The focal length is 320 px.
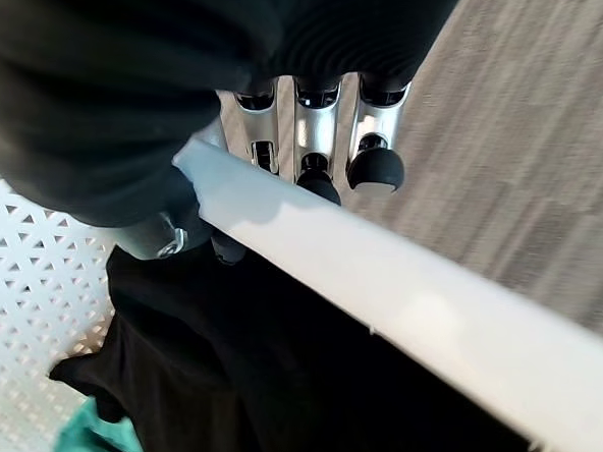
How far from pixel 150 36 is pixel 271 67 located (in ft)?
0.12

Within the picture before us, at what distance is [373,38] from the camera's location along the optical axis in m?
0.07

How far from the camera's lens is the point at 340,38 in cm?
7.0

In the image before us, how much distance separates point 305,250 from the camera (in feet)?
0.32

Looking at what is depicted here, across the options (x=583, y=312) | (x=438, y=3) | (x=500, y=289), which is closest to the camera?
(x=438, y=3)

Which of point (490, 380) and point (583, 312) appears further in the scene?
point (583, 312)

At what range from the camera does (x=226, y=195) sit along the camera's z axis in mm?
101

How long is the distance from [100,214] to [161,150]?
0.072ft

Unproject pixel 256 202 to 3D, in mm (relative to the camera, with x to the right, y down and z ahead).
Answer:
(-14, -7, 99)

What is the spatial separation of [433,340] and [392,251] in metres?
0.03

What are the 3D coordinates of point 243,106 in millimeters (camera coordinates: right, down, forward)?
(-21, -42, 116)

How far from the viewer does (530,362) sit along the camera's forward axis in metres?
0.08

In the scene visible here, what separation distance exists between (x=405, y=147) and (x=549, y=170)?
29.2cm

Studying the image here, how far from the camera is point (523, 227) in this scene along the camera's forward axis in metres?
0.68

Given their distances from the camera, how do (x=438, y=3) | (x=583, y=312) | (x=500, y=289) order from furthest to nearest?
(x=583, y=312) > (x=500, y=289) > (x=438, y=3)

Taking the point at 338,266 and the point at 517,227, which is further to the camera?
the point at 517,227

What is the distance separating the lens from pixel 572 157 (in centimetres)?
65.2

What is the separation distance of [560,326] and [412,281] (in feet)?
0.11

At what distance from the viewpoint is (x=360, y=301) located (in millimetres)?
92

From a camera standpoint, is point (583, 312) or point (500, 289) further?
point (583, 312)

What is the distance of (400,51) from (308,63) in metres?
0.02

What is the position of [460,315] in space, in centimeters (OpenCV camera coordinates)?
(4.0, 2.3, 8.3)

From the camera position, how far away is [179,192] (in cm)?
9.0
